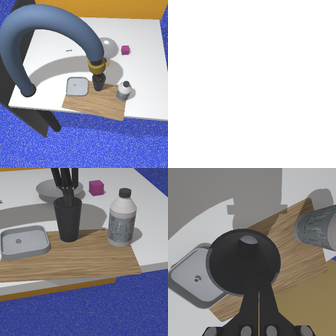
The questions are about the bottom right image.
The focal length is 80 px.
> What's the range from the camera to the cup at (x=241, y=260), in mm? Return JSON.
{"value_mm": 165}
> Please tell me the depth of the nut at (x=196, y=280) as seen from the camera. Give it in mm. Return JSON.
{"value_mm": 205}
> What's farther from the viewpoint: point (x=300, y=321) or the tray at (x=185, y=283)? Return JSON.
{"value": "point (x=300, y=321)"}
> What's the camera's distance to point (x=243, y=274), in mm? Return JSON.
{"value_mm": 126}
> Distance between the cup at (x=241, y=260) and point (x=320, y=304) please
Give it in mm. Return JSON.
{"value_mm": 540}
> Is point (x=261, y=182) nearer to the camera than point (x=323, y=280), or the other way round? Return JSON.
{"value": "point (x=261, y=182)"}
